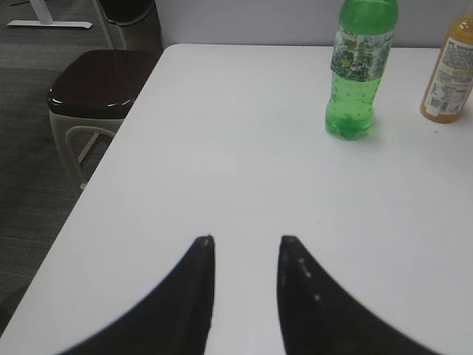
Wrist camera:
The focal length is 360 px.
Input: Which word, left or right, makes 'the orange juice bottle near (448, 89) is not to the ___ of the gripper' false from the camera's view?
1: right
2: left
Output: 1: right
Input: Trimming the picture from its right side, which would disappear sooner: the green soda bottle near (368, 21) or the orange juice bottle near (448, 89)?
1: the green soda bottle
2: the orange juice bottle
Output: 2: the orange juice bottle
